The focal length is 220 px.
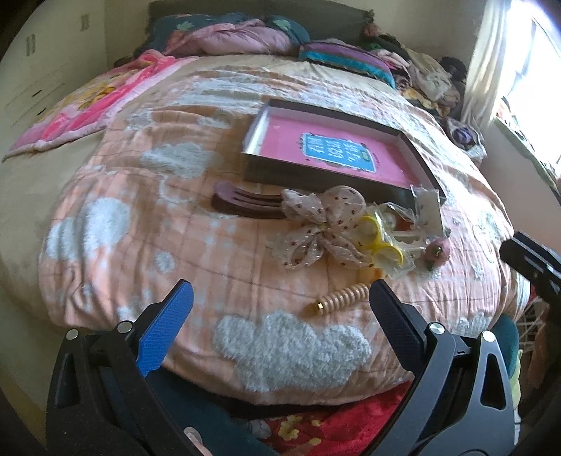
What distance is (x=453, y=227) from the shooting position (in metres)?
0.28

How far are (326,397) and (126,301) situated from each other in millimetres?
240

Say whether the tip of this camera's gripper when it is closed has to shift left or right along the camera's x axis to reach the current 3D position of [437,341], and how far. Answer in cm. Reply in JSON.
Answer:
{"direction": "right", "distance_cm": 5.7}

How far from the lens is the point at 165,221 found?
0.22 m

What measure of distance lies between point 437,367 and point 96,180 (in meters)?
0.39

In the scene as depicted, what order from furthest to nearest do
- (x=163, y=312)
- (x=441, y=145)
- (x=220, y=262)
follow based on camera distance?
1. (x=441, y=145)
2. (x=220, y=262)
3. (x=163, y=312)

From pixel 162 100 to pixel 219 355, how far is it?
1.897 feet

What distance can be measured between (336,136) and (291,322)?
1.109 ft

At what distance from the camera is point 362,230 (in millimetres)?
217

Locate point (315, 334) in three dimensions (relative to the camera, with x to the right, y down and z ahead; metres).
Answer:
(0.033, 0.103, 0.179)

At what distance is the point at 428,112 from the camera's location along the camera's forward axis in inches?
52.28

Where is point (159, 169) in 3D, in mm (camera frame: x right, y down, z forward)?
(-165, -74, 258)

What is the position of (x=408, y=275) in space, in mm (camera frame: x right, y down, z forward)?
(155, 62, 222)

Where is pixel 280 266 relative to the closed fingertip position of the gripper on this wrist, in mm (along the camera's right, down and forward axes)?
(1, 7, 78)

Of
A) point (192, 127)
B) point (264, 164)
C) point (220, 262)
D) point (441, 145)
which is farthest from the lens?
point (441, 145)

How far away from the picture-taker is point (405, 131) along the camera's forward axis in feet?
1.59

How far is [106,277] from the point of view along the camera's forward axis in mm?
170

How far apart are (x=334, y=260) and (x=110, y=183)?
1.025 ft

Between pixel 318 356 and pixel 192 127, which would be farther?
pixel 192 127

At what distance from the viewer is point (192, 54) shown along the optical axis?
0.92 m

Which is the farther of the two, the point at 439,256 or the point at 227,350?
the point at 439,256

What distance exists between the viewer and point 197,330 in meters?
0.17

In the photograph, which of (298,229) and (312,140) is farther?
(312,140)

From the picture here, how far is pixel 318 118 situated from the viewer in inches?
15.77

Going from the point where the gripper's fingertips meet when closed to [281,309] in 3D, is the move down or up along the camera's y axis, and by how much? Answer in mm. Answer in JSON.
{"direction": "down", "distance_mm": 44}

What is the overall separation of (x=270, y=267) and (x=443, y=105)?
2063mm

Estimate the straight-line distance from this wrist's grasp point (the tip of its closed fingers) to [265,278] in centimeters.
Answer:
7.3
